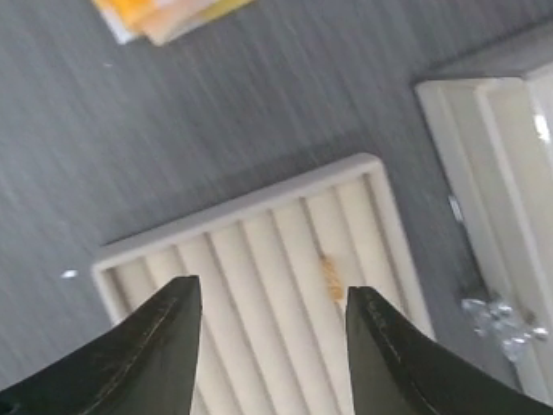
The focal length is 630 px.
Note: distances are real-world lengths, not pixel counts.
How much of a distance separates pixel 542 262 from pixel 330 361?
0.108m

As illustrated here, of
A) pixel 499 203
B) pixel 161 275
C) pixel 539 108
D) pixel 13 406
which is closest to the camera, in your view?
pixel 13 406

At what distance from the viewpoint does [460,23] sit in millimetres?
298

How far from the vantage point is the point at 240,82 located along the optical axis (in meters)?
0.287

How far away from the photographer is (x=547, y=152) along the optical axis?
0.207 m

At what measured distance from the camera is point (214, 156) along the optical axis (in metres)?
0.291

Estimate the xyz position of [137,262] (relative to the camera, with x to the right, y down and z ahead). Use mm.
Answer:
(-61, 24, 276)

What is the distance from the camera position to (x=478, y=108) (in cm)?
23.8

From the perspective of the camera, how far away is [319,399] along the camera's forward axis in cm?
30.4

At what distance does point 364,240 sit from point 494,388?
20.8cm

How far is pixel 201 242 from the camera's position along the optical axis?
0.279 meters

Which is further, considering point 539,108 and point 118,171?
point 118,171

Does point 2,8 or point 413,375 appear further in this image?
point 2,8

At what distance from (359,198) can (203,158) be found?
74 millimetres

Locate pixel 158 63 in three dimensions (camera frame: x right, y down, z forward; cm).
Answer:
(-5.2, -6.4, 28.0)

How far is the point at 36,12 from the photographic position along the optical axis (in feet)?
0.882

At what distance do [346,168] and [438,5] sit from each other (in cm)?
9.1

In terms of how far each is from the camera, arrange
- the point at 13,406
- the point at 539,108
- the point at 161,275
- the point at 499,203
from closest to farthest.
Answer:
the point at 13,406, the point at 539,108, the point at 499,203, the point at 161,275

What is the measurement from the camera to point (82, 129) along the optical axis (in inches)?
11.03

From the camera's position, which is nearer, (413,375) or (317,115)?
(413,375)

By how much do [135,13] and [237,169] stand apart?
81mm

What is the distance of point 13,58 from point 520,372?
28.8 cm

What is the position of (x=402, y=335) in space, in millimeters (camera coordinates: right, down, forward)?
(21, 22, 106)
